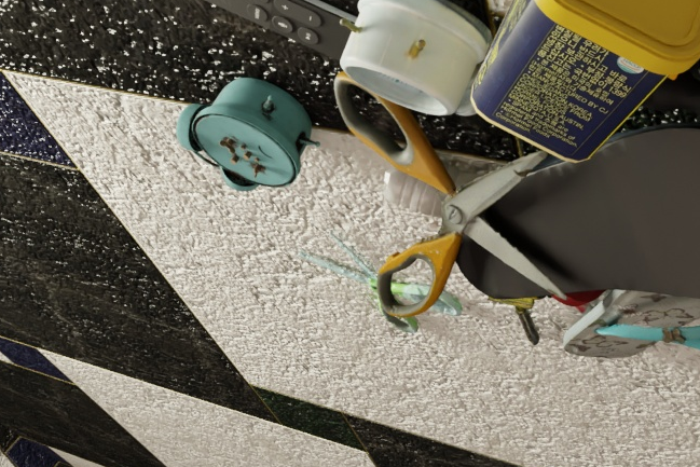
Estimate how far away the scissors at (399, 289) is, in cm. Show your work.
Opposite edges: (300, 252), (461, 312)
Actual size parallel to the image plane: about 16.6 cm
Size in pixels = sqrt((461 - 300)^2 + (312 - 252)^2) = 172 px
Focal length: about 990 px
Depth = focal length * actual size / size in pixels = 990 * 16.6 / 172 = 95.5 cm
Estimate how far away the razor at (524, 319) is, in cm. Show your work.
Opposite edges: (490, 296), (535, 344)
Actual size parallel to the image plane: about 5.9 cm
Size in pixels = sqrt((535 - 490)^2 + (344 - 296)^2) = 66 px
Depth = focal length * actual size / size in pixels = 990 * 5.9 / 66 = 88.5 cm
